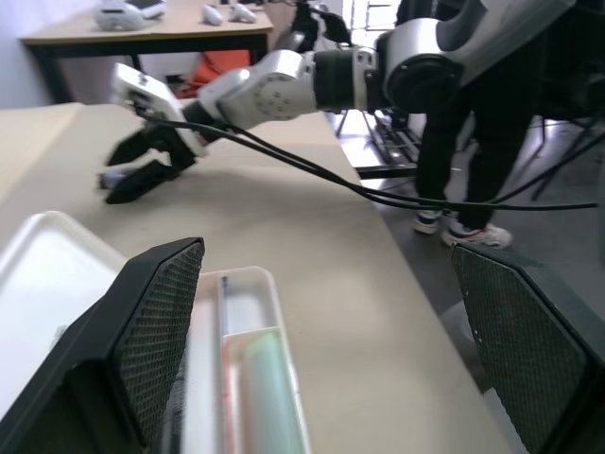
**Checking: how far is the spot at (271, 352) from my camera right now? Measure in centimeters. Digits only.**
24.9

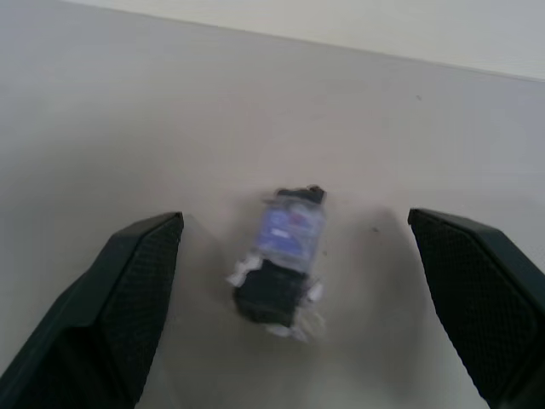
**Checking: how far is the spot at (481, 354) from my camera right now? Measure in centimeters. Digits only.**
6.7

